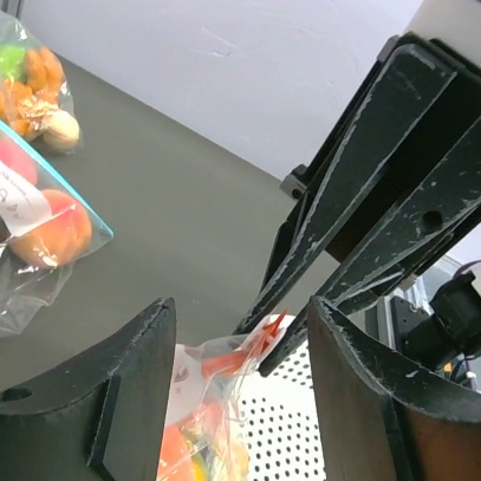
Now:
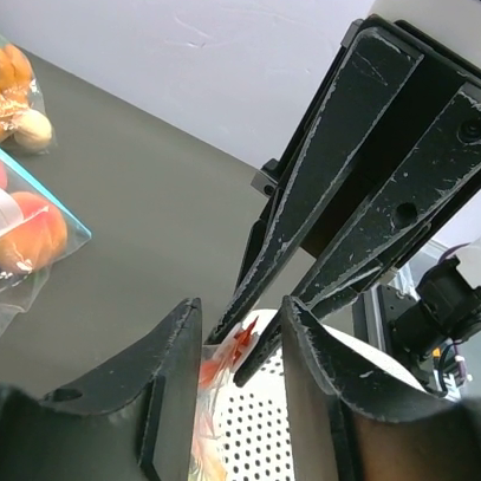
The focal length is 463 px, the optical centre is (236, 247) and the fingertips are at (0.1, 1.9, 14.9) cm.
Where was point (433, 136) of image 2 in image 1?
[462, 148]
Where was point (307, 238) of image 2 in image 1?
[334, 241]
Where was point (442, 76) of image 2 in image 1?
[473, 93]
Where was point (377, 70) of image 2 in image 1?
[412, 84]
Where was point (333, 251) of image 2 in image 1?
[361, 252]
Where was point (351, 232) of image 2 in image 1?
[378, 235]
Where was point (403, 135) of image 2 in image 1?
[432, 147]
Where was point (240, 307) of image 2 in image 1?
[269, 301]
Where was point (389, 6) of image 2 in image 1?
[425, 24]
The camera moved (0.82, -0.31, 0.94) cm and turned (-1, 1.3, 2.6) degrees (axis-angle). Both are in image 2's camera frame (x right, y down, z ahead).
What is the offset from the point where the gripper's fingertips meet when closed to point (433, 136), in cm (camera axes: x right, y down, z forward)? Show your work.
Match in image 1: (462, 148)
Lens distortion: small
Without the rotation = (462, 148) rotated by (1, -1.3, -2.6) degrees = (445, 131)
Disparity in x = 445 − 433 = 12 px
Pixels from centre = 445 − 236 = 209 px
Depth = (focal length × move right − pixels from centre × move ahead) ÷ disparity = (463 × 0.82 − 209 × 0.94) ÷ 12 = (379.66 − 196.46) ÷ 12 = 183.2 ÷ 12 = 15.3 cm
Right of the camera = (x − centre x) × depth ÷ focal length = (433 − 236) × 15.3 ÷ 463 = 6.5 cm
Down from the camera = (y − centre y) × depth ÷ focal length = (136 − 247) × 15.3 ÷ 463 = -3.7 cm
Offset = (right, down, depth) − fingertips = (6.5, -3.7, 15.3) − (0.1, 1.9, 14.9) = (6.4, -5.6, 0.4) cm
Between the fingers? no
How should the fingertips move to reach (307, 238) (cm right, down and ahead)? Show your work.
Match in image 1: (334, 241)
Lens distortion: small, but the shift is too small to rely on once the turn is undone
Depth by eye ≈ 16.9 cm
Right of the camera = (x − centre x) × depth ÷ focal length = (307 − 236) × 16.9 ÷ 463 = 2.6 cm
Down from the camera = (y − centre y) × depth ÷ focal length = (238 − 247) × 16.9 ÷ 463 = -0.3 cm
Offset = (right, down, depth) − fingertips = (2.6, -0.3, 16.9) − (0.1, 1.9, 14.9) = (2.5, -2.2, 2.0) cm
Between the fingers? no
